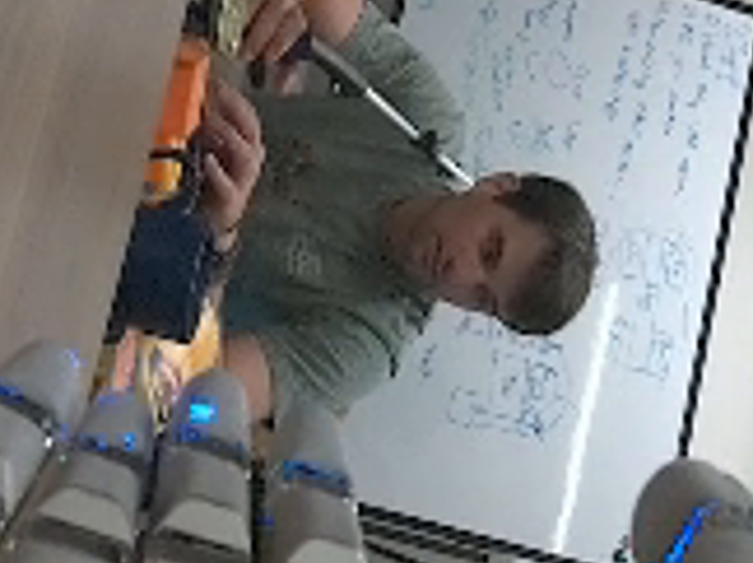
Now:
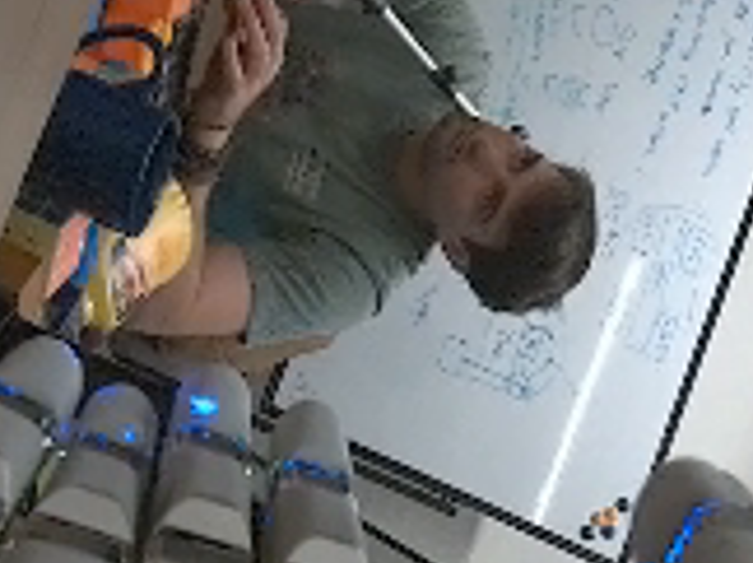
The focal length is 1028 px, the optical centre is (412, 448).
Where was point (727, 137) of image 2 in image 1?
[691, 153]
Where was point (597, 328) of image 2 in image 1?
[591, 354]
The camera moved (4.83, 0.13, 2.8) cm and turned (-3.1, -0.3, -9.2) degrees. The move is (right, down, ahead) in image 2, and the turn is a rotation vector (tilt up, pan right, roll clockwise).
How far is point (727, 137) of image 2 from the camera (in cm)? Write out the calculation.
In image 1: (691, 153)
Lens distortion: small, but non-square pixels can throw off triangulation
Estimated depth ≈ 209.4 cm
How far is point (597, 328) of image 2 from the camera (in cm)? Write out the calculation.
In image 1: (591, 354)
Lens distortion: small, but non-square pixels can throw off triangulation
Estimated depth ≈ 209.0 cm
